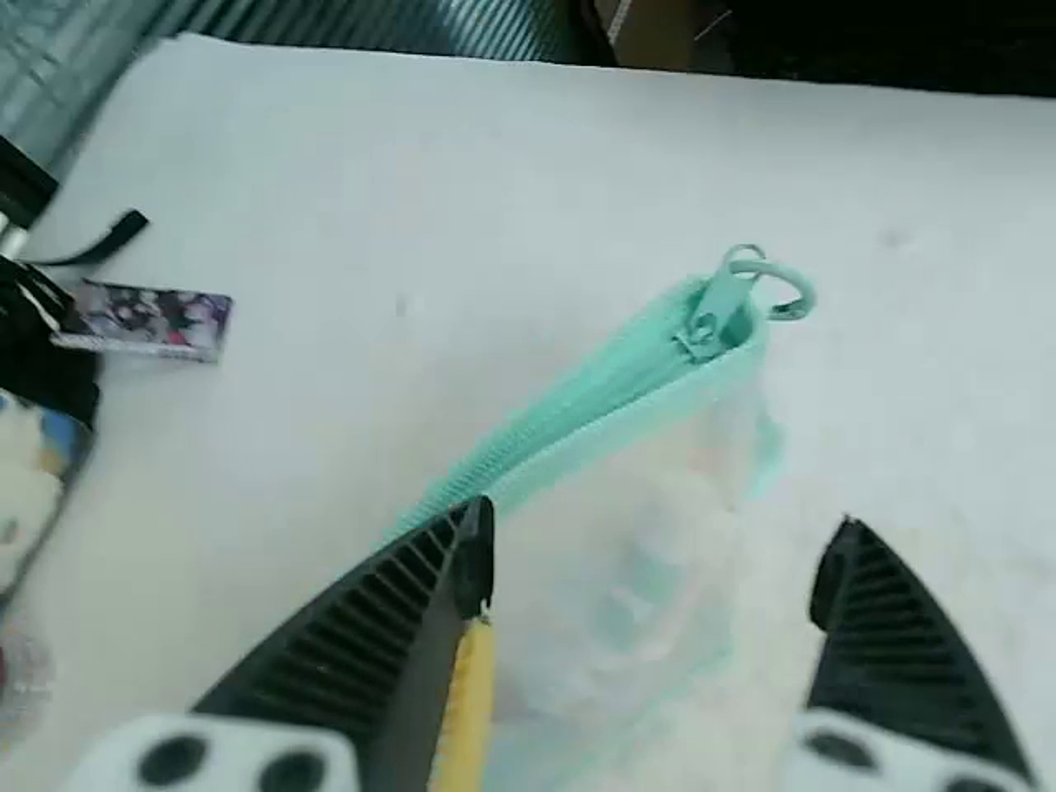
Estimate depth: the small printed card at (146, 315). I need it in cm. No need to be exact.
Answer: 50 centimetres
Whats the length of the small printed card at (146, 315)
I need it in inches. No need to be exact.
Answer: 4 inches
